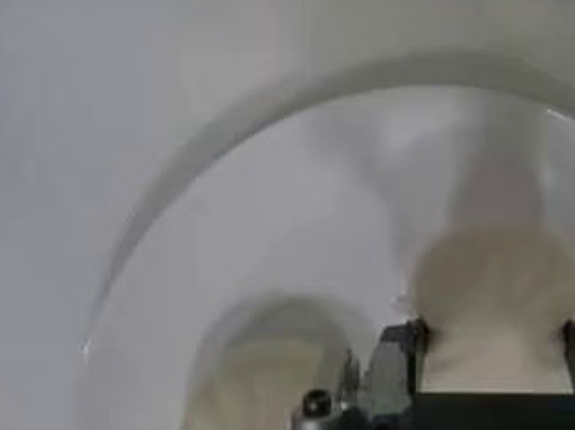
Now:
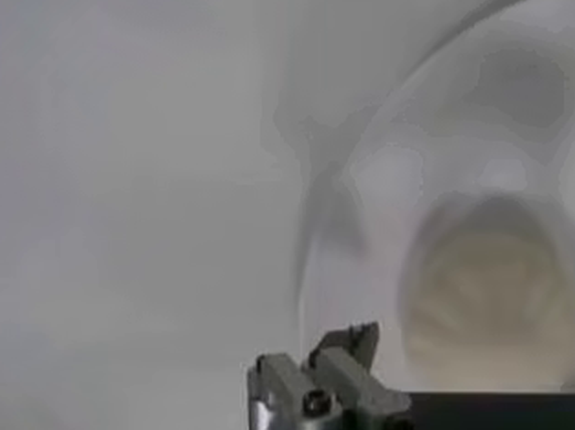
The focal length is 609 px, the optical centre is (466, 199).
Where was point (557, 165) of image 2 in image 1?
[349, 269]
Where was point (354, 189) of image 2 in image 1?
[126, 304]
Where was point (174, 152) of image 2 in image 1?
out of view
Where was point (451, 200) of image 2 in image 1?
[237, 308]
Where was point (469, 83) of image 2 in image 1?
[249, 192]
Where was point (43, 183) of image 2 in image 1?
out of view
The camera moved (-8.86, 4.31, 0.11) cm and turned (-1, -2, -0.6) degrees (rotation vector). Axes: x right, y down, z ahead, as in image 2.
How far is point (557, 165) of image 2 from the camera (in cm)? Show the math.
In image 1: (349, 269)
Lens distortion: small
With the camera's turn undone = (349, 269) rotated by (1, 2, 0.6) degrees = (370, 257)
Parallax in x = 370 - 557 = -187 px
Pixels from centre = 370 - 466 = -96 px
Depth = (focal length * move right - pixels from centre * move ahead) / parallax = (609 * (-8.86) - (-96) * 0.11) / (-187) = (-5395.74 - (-10.56)) / (-187) = -5385.18 / (-187) = 28.8 cm
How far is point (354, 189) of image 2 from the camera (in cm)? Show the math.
In image 1: (126, 304)
Lens distortion: small
With the camera's turn undone = (126, 304) rotated by (1, 2, 0.6) degrees = (153, 288)
Parallax in x = 153 - 354 = -201 px
Pixels from centre = 153 - 466 = -313 px
Depth = (focal length * move right - pixels from centre * move ahead) / parallax = (609 * (-8.86) - (-313) * 0.11) / (-201) = (-5395.74 - (-34.43)) / (-201) = -5361.31 / (-201) = 26.7 cm
